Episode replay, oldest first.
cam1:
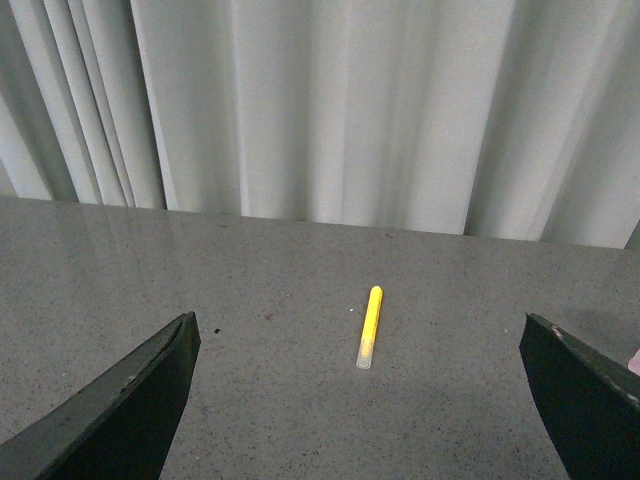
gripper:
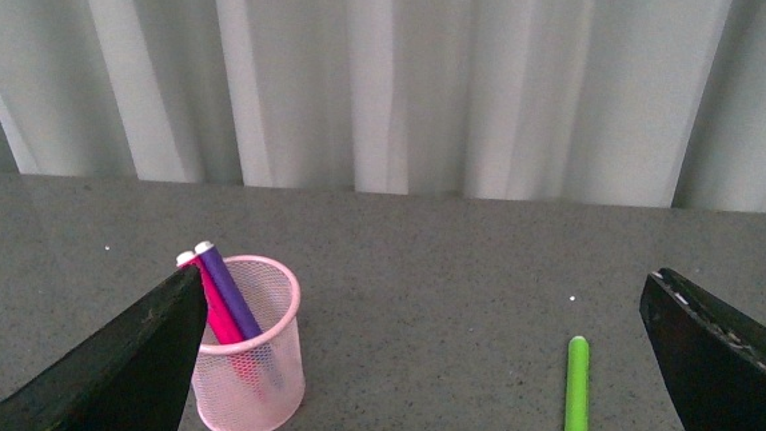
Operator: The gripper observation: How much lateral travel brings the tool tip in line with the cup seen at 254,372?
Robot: Left by 8.3 centimeters.
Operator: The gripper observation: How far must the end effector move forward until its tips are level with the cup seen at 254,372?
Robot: 15.0 centimeters.
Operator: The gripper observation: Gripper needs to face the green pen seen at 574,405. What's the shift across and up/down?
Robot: Right by 13.7 centimeters, down by 27.0 centimeters.
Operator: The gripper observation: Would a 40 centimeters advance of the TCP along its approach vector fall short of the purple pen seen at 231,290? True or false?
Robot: False.
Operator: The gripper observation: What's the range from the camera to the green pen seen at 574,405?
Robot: 37.9 centimeters.
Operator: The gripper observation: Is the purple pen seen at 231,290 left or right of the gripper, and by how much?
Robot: Left by 10.5 centimeters.
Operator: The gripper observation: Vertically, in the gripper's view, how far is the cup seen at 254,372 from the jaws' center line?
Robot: Down by 21.6 centimeters.
